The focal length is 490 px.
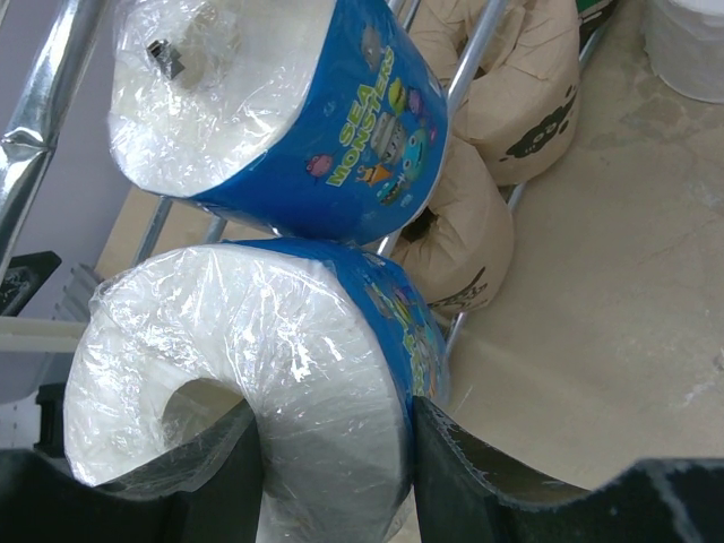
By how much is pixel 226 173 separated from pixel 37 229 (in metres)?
0.622

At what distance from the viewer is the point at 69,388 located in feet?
0.490

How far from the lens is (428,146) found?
214 millimetres

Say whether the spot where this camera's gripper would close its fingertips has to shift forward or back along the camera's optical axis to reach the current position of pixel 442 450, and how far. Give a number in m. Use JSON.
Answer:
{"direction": "back", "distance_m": 0.047}

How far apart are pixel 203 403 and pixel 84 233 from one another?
659 millimetres

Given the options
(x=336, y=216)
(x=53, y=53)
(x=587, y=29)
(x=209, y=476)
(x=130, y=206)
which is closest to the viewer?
(x=209, y=476)

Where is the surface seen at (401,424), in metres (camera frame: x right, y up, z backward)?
(0.009, -0.038, -0.121)

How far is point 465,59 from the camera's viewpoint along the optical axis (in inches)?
9.30

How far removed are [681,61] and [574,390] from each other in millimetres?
233

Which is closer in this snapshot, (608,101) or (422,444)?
(422,444)

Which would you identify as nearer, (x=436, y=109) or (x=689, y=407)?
(x=436, y=109)

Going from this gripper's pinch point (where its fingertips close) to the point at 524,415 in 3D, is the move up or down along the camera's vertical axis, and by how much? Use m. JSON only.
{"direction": "down", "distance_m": 0.072}

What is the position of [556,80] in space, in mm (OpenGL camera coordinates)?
(107, 106, -275)

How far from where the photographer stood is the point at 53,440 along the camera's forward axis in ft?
1.405

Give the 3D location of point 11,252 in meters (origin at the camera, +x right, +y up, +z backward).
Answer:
(-0.085, 0.005, -0.115)

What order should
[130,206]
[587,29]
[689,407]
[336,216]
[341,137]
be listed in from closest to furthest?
[341,137]
[336,216]
[689,407]
[587,29]
[130,206]

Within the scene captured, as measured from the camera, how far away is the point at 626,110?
0.377 metres

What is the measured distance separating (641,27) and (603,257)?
0.180 m

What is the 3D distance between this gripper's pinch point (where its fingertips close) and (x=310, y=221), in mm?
74

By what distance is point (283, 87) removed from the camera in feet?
0.486

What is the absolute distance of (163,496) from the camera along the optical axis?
0.060 metres

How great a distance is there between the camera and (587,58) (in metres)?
0.397

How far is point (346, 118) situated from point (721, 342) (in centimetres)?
30.5

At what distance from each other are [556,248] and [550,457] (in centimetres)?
15.7

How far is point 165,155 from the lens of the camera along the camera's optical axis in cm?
16.7

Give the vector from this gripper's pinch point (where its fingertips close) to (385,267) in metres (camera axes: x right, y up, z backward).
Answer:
(0.015, 0.039, -0.033)

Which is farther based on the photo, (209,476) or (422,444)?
(422,444)
